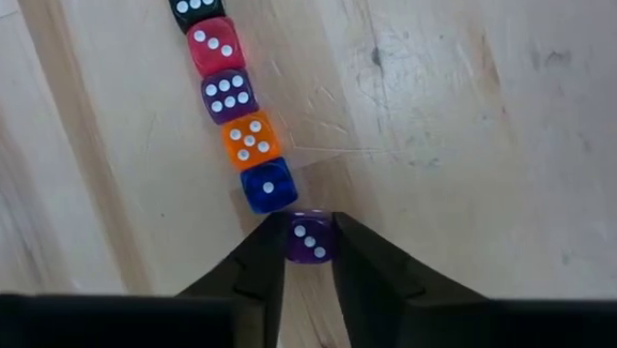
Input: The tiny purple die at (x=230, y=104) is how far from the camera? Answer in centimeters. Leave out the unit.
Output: 9.6
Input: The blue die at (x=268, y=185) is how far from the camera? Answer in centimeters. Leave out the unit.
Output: 9.8
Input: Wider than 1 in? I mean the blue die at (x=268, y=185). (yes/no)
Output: no
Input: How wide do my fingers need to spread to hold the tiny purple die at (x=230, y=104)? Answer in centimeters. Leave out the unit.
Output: 1.4
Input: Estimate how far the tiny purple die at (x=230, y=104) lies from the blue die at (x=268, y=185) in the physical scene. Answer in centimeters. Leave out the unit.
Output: 2.5
